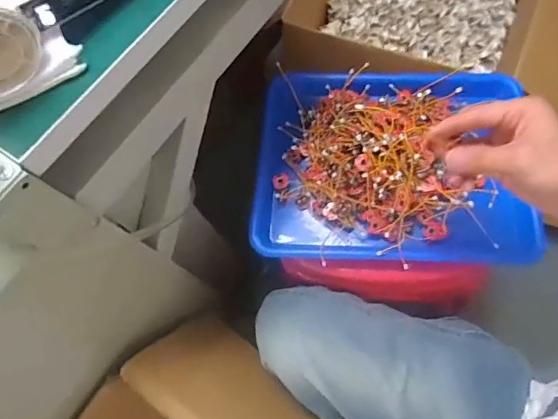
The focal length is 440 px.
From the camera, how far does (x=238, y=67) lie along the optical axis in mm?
764

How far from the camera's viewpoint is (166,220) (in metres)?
0.47

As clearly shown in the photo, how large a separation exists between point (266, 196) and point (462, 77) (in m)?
0.31

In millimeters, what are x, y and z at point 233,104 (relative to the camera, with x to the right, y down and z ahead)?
(-80, -189, 786)

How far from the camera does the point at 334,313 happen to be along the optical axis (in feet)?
1.67

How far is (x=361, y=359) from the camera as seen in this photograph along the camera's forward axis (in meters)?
0.49

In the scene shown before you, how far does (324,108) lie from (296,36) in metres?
0.26

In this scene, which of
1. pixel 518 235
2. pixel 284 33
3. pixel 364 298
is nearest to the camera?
pixel 518 235

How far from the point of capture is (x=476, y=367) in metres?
0.51

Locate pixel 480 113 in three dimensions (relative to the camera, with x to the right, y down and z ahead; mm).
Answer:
(162, -77, 337)

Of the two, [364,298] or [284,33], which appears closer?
[364,298]

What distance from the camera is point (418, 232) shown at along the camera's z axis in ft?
1.66

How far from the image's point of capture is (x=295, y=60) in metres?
0.78

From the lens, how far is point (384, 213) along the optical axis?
50.5 cm

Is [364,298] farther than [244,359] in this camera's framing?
No

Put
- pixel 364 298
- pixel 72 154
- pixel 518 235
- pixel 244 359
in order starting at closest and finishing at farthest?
pixel 72 154
pixel 518 235
pixel 364 298
pixel 244 359

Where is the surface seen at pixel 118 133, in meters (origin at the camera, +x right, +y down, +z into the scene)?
(-0.125, -0.060, 0.348)

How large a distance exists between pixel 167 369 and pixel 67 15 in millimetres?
391

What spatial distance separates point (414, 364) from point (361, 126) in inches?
11.11

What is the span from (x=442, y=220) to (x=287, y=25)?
1.501 ft

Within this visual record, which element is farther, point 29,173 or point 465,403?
point 465,403

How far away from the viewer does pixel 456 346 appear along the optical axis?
512mm

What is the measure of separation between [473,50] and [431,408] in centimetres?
79.3
